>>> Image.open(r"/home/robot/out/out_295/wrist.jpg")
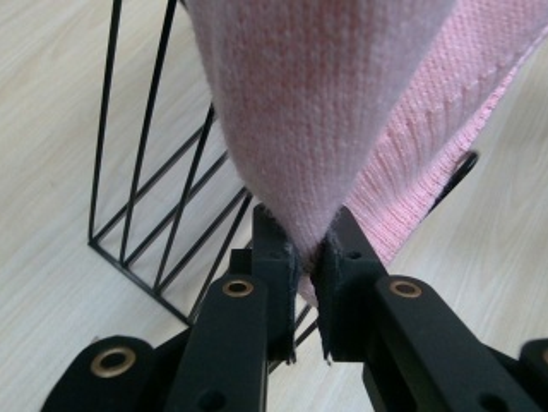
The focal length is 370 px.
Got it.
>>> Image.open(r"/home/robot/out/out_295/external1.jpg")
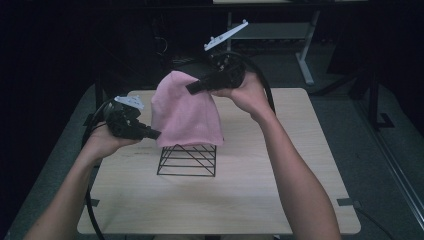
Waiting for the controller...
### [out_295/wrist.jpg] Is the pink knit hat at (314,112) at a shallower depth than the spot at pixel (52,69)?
Yes

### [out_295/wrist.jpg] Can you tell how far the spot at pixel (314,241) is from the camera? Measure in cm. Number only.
9.2

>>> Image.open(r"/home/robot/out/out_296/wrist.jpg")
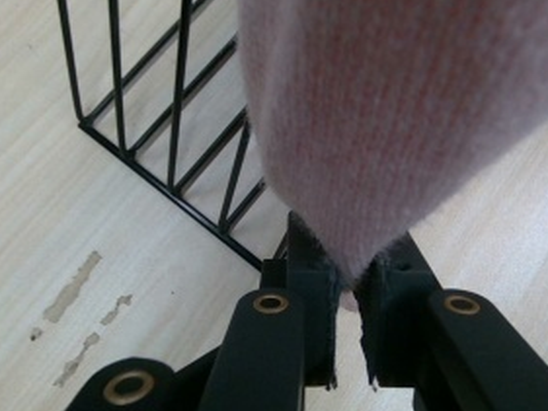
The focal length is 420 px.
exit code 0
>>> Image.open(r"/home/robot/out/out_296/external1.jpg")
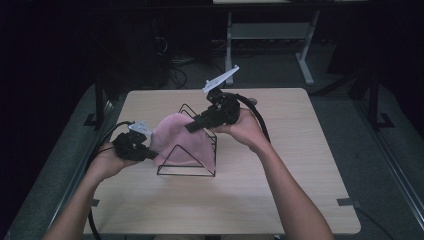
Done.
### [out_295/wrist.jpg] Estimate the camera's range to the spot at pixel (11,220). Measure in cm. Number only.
27.8

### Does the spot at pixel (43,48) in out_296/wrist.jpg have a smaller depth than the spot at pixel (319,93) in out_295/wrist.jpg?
No

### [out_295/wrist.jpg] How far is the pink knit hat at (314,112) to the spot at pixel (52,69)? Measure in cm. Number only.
35.1

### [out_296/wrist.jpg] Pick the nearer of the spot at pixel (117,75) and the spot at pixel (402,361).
spot at pixel (402,361)

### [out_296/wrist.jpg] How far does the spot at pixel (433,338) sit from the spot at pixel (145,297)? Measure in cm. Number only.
16.9

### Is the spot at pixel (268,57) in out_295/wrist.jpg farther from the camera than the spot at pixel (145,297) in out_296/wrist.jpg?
No

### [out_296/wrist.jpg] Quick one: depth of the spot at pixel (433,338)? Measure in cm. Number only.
6.9

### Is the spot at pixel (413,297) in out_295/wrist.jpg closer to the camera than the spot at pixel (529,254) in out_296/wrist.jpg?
Yes

